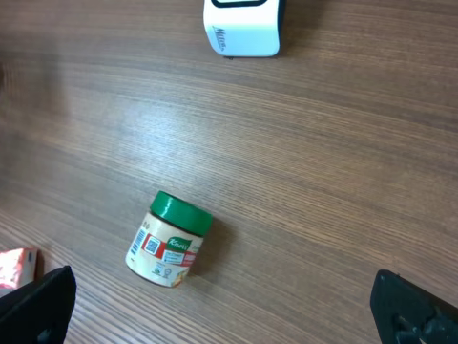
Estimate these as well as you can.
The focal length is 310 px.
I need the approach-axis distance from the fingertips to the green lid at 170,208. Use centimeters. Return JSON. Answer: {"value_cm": 18.8}
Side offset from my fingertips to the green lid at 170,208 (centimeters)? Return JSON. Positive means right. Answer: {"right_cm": -5.3}
